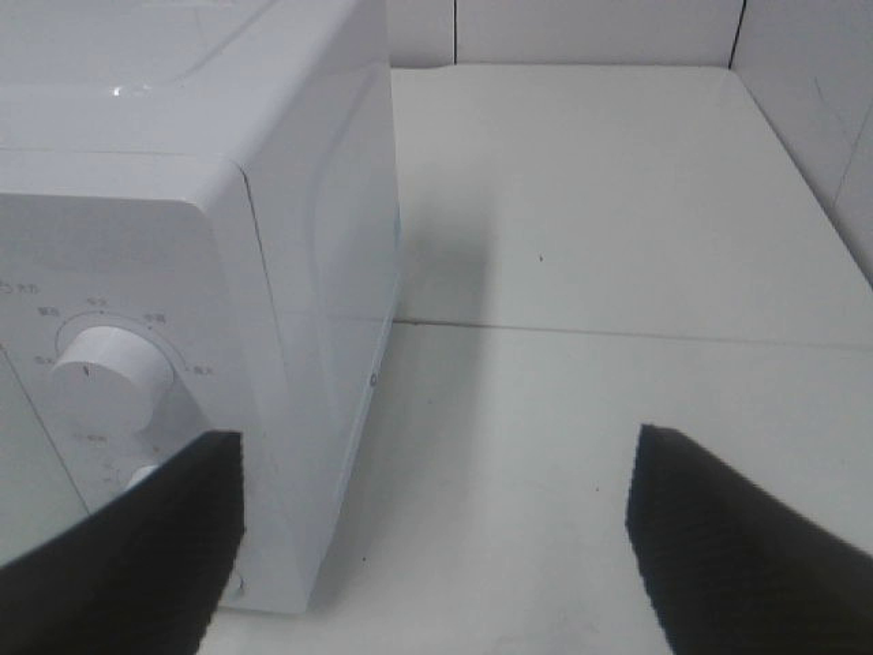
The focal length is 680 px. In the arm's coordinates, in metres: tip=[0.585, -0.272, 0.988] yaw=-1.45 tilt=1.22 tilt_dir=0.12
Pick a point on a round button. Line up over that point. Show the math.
Round button: at (111, 375)
Where the gripper would land: below the image
Offset right in the image ≈ -0.106 m
Offset up in the image ≈ 0.088 m
Image right, in the arm's axes = (cos(yaw), sin(yaw)) = (cos(-1.45), sin(-1.45)) = (0.121, -0.993)
Image up, in the arm's axes = (-sin(yaw), cos(yaw)) = (0.993, 0.121)
Move = offset right × image right + offset up × image up = -0.106 × (0.121, -0.993) + 0.088 × (0.993, 0.121) = (0.075, 0.116) m
New position = tip + move = (0.585, -0.272) + (0.075, 0.116) = (0.660, -0.156) m
Distance to move = √(0.075² + 0.116²) = 0.138 m
Lined up before the move (within 0.02 m)? 0.138 ≥ 0.02, so no
